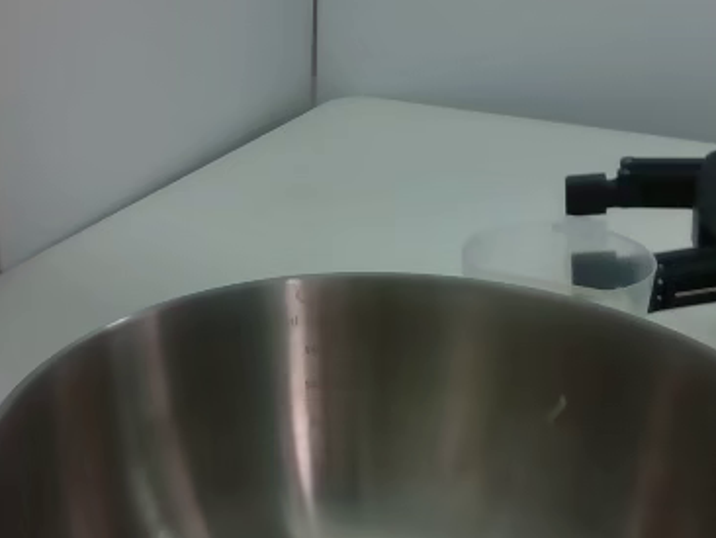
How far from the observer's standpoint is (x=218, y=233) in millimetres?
669

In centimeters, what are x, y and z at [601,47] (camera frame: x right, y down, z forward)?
(17.1, -15.6, 87.5)

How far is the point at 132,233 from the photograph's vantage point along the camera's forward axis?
26.24 inches

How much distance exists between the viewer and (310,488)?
406mm

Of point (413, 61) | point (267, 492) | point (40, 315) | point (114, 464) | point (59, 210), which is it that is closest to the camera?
point (114, 464)

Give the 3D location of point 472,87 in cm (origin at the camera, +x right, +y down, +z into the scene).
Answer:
(8.5, -13.6, 91.1)

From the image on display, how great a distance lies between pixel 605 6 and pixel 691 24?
0.192 ft

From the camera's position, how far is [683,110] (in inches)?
34.49

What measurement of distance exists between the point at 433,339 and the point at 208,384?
0.262 feet

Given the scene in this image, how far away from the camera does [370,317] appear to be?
16.26 inches

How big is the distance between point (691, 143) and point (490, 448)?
477mm

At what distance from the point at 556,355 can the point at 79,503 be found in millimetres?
163

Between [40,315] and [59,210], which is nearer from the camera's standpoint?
[40,315]

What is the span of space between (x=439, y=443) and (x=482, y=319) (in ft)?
0.147

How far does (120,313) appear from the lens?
0.571 meters

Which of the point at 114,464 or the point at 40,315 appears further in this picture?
the point at 40,315

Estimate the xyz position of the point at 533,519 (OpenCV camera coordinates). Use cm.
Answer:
(5.7, 8.3, 39.7)

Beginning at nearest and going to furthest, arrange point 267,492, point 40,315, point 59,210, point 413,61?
point 267,492 < point 40,315 < point 59,210 < point 413,61

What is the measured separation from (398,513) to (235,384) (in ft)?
0.237

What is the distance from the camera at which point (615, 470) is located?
0.381 m

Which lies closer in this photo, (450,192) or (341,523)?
(341,523)

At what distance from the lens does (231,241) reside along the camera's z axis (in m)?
0.660

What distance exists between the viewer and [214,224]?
0.681 meters
